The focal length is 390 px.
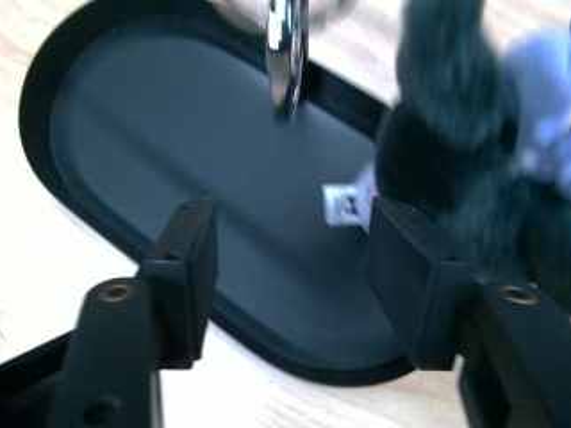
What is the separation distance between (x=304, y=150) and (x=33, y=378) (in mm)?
201

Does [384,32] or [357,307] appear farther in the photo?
[384,32]

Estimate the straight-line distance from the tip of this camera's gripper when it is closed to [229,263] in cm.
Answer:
13.0

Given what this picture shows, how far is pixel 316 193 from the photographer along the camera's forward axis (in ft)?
0.785

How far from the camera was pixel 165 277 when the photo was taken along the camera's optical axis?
0.234 ft

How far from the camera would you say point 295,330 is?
8.97 inches

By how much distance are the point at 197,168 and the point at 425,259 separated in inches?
7.59

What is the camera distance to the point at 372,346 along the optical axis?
0.225 m

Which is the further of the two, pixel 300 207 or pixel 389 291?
pixel 300 207

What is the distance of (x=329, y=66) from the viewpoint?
25.4 centimetres

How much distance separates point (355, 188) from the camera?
239 millimetres

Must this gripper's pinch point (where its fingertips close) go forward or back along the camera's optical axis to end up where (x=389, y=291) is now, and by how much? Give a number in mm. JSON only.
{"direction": "back", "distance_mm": 23}

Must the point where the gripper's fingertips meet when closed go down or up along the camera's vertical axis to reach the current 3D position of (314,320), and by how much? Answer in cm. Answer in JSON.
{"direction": "down", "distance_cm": 5.6}

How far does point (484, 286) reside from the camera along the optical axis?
0.073 metres

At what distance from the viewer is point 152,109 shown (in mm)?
253

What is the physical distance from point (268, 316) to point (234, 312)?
0.020 metres

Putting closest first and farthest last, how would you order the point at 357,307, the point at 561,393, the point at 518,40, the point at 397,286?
1. the point at 561,393
2. the point at 397,286
3. the point at 357,307
4. the point at 518,40

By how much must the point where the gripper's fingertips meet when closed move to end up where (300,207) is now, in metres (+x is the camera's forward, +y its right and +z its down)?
(0.126, 0.007, -0.010)

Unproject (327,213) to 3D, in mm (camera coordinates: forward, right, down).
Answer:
(237, 25, 0)

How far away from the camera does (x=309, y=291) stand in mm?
231

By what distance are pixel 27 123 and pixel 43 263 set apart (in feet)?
0.302

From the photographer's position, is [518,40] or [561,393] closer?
[561,393]

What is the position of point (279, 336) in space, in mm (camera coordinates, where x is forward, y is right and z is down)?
(228, -4, 72)

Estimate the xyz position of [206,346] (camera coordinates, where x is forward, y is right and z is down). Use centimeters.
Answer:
(23.0, -4.8, 8.0)

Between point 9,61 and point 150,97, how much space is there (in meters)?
0.115

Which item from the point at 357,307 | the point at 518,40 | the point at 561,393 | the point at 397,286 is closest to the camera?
the point at 561,393
